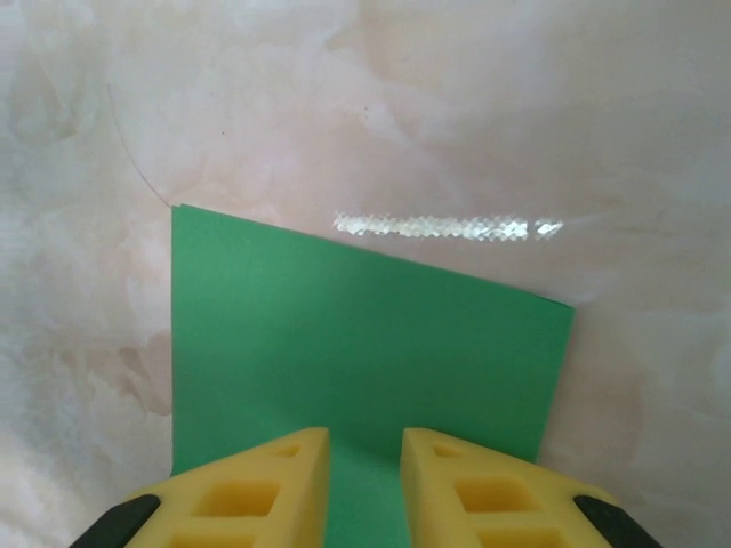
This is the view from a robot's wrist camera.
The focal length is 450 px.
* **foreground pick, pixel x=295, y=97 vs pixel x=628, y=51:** pixel x=628, y=51
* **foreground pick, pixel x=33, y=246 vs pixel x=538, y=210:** pixel x=538, y=210
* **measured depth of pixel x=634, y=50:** 6 cm
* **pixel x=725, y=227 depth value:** 6 cm
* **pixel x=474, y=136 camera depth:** 7 cm
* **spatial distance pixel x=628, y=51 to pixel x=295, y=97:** 6 cm
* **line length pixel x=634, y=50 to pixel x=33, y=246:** 17 cm
